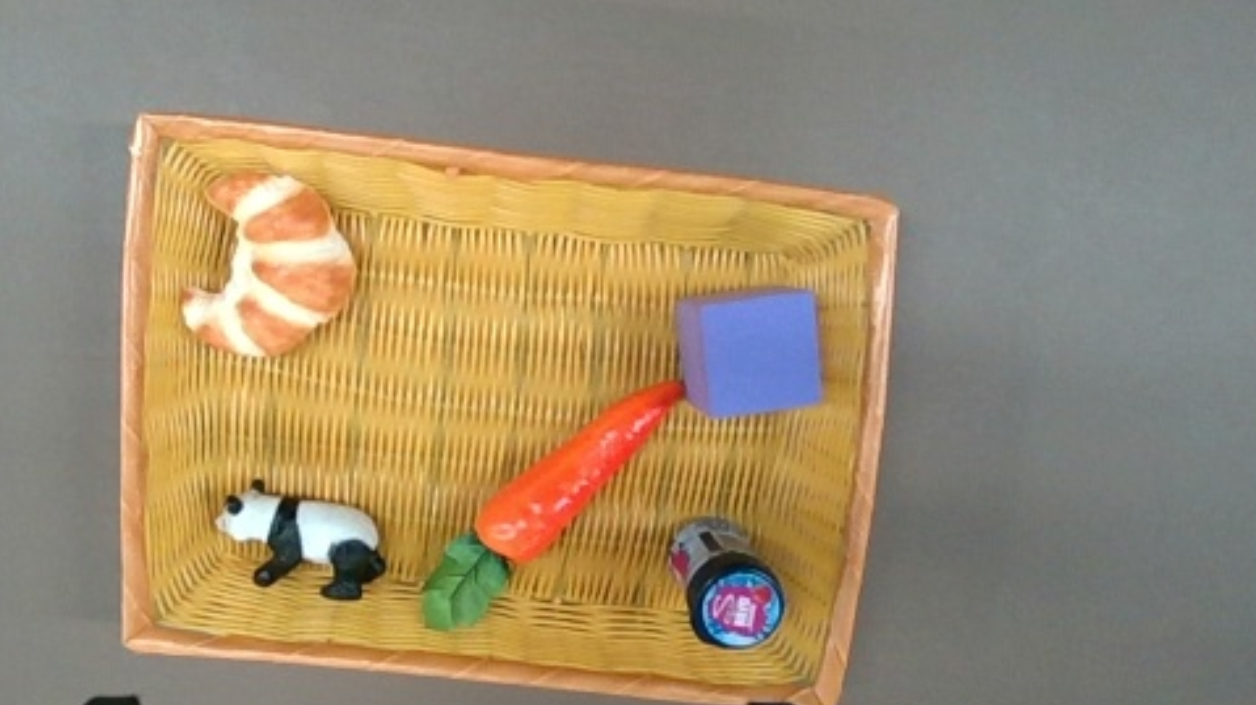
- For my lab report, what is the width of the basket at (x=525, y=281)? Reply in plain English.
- 0.278m wide.
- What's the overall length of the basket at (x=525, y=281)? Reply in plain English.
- It measures roughly 0.395m.
